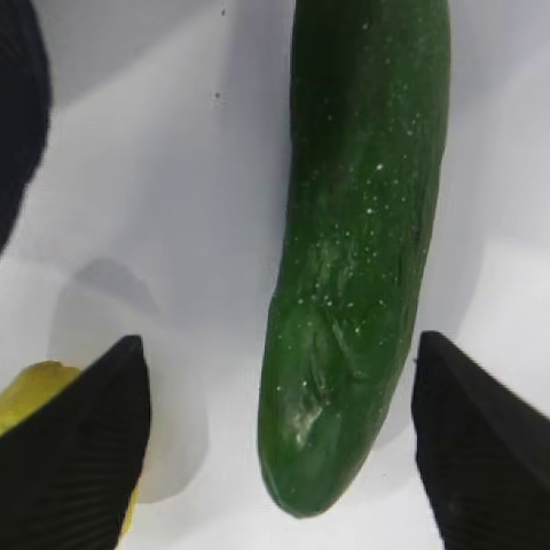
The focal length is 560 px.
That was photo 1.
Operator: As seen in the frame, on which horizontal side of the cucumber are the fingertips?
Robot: left
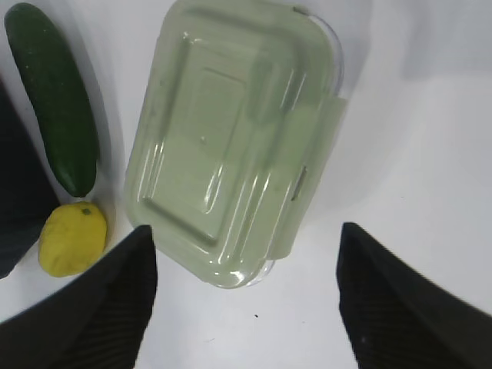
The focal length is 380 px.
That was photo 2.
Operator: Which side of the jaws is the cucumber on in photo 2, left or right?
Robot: left
